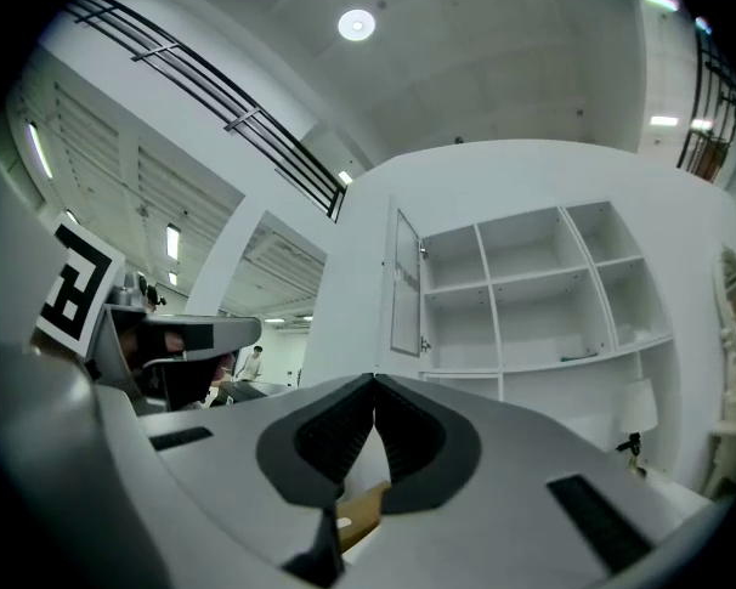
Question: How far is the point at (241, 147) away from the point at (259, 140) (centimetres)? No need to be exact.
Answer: approximately 71cm

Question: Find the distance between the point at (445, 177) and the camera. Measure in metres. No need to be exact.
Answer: approximately 1.35m

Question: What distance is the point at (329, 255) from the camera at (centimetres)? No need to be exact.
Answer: approximately 189cm

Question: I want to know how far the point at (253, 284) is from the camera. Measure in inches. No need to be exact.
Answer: approximately 142in

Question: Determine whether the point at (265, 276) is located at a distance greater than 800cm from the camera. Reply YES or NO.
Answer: NO

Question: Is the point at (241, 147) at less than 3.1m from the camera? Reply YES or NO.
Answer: YES

